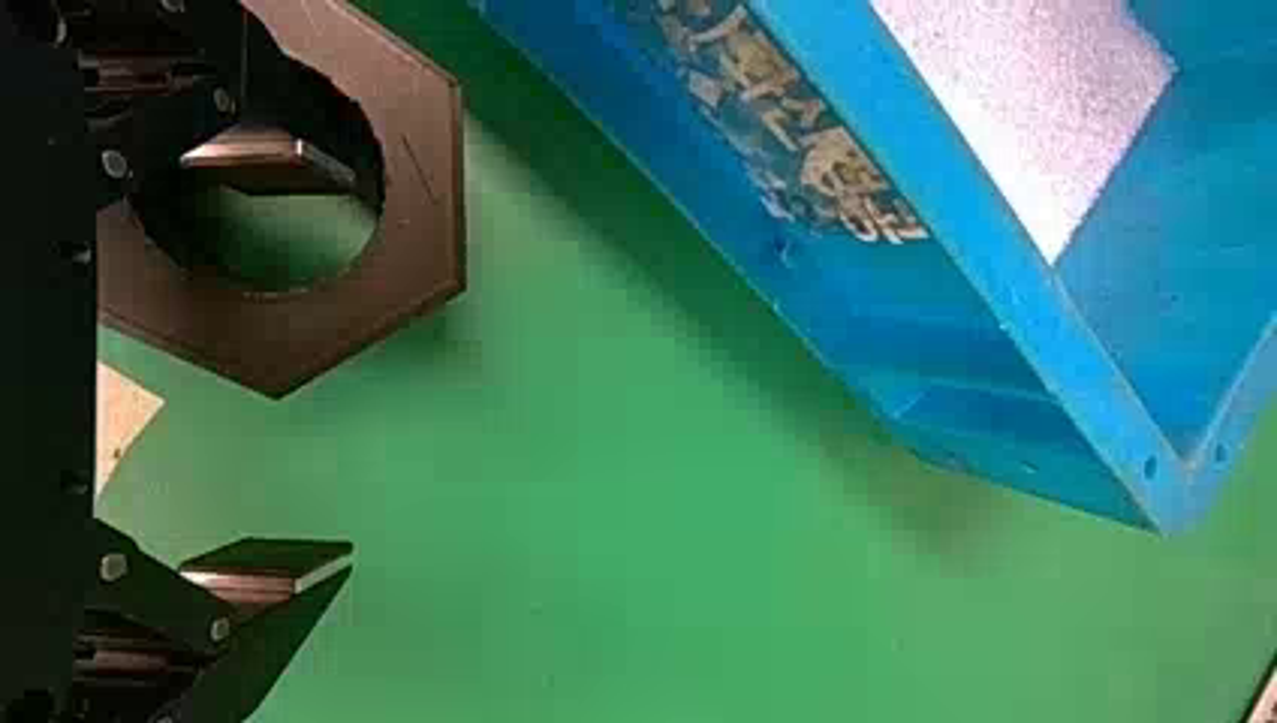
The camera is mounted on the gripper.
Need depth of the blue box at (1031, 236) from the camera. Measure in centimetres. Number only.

26.8

